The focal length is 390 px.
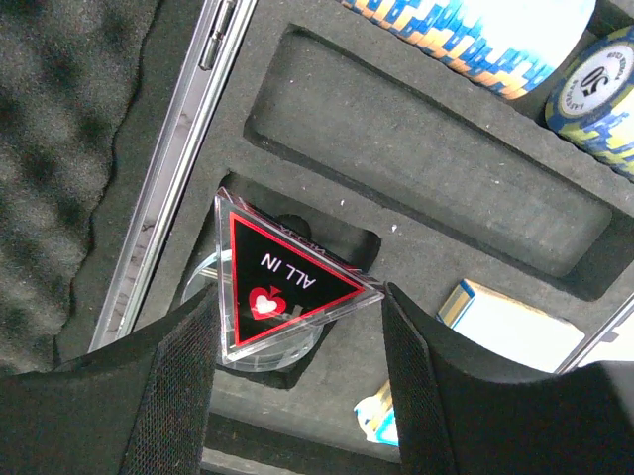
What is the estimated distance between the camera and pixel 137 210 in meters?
0.139

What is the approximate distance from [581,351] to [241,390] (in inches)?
6.41

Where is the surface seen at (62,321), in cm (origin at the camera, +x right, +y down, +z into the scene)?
(-10.8, 3.3, 16.1)

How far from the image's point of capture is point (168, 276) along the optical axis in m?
0.157

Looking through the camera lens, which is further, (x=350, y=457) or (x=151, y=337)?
(x=350, y=457)

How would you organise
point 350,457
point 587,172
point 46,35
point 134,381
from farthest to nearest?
point 350,457 → point 587,172 → point 46,35 → point 134,381

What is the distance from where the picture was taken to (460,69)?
128 millimetres

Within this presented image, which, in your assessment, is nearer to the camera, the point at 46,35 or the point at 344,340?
the point at 46,35

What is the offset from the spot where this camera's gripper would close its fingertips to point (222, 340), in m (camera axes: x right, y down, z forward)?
(-0.031, 0.019, 0.000)

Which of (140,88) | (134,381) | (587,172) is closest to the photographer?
(134,381)

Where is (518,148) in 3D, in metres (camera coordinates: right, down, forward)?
(0.073, -0.034, 0.142)

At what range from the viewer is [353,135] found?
0.157 meters

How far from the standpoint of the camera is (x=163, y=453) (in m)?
0.090

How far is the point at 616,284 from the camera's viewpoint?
0.173m

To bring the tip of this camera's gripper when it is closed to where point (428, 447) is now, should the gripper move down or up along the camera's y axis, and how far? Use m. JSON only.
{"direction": "down", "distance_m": 0.027}

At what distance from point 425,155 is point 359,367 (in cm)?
10.1

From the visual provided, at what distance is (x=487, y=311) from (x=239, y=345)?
0.337 ft

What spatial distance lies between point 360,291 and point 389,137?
65 mm

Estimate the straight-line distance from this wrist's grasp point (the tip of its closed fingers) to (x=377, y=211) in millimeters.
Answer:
42

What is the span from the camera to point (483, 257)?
0.531ft

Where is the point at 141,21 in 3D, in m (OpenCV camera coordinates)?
(-0.056, -0.069, 0.120)

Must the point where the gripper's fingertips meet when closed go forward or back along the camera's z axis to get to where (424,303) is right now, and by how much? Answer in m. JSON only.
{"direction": "forward", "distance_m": 0.020}

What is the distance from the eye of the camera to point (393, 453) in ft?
0.781

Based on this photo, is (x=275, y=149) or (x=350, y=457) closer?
(x=275, y=149)

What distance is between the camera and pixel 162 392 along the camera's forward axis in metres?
0.089

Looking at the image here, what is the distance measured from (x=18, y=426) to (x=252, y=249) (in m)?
0.087

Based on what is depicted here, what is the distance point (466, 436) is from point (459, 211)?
126 millimetres
